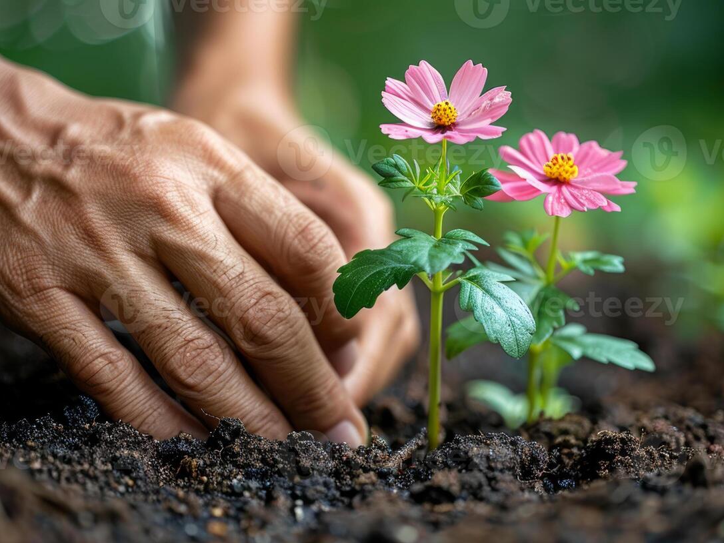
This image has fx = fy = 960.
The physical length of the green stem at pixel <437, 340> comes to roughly fourteen centimetres.
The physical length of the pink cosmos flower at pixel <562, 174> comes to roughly six centimetres.
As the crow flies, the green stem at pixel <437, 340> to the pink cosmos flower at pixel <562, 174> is nine centimetres.
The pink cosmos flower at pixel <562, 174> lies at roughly forty-one centimetres from the camera.
